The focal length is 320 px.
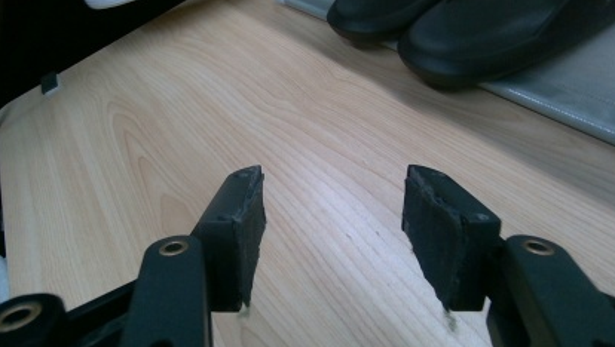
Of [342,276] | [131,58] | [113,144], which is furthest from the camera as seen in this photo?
[131,58]

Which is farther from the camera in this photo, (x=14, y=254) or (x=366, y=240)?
(x=14, y=254)

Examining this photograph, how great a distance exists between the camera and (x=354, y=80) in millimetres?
283

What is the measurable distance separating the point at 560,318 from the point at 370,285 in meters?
0.135

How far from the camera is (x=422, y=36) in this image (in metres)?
0.234

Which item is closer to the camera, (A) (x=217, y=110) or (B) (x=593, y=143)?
(B) (x=593, y=143)

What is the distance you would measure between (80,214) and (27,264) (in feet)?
0.163

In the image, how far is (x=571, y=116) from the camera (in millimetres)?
203

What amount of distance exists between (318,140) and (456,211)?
18.3cm

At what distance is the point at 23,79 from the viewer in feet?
1.428

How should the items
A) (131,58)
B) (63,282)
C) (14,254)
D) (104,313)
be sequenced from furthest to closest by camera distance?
(131,58), (14,254), (63,282), (104,313)

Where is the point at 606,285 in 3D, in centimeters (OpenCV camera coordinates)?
(14.3, 5.4, 15.3)

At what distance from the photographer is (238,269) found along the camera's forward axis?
74mm

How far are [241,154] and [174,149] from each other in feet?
0.225

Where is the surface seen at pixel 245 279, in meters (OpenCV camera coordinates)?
(-0.015, 0.026, 0.077)

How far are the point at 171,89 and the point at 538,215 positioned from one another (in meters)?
0.340

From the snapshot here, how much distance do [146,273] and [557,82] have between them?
0.902ft

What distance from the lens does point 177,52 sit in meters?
0.390

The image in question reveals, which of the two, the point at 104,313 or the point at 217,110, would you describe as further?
the point at 217,110

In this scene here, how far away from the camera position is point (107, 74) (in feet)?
1.307

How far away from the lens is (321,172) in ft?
0.764

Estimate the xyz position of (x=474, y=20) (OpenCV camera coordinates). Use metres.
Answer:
(0.122, -0.112, 0.233)

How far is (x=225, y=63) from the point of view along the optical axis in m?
0.349
